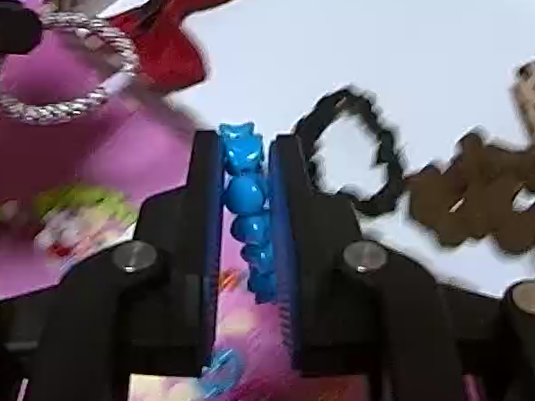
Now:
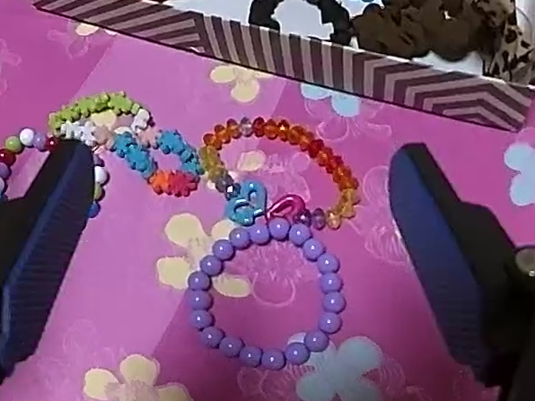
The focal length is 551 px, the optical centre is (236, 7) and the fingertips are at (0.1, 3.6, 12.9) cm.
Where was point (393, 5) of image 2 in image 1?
[459, 175]
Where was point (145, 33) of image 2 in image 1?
[167, 121]
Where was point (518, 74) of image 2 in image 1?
out of view
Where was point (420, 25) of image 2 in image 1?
[483, 208]
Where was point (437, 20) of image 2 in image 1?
[505, 207]
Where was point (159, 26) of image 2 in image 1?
[181, 119]
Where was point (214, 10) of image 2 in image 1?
[253, 113]
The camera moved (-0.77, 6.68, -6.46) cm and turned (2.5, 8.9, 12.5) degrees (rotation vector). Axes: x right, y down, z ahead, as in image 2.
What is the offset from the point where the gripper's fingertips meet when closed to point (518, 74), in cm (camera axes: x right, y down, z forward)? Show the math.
In image 1: out of view, so can't triangulate
Depth ≈ 24.8 cm
Right of the camera ≈ 14.1 cm
Down from the camera ≈ 3.4 cm
From the fingertips = (right, down, depth) - fingertips = (14.1, 3.4, 24.8) - (0.1, 3.6, 12.9) = (14.0, -0.2, 11.9) cm
Would the fingertips close on that exact spot? no
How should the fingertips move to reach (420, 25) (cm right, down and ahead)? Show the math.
In image 1: (483, 208)
Lens distortion: too large to triangulate
Depth ≈ 29.0 cm
Right of the camera ≈ 10.1 cm
Down from the camera ≈ 1.0 cm
From the fingertips = (right, down, depth) - fingertips = (10.1, 1.0, 29.0) - (0.1, 3.6, 12.9) = (10.0, -2.6, 16.1) cm
Would the fingertips close on that exact spot? no
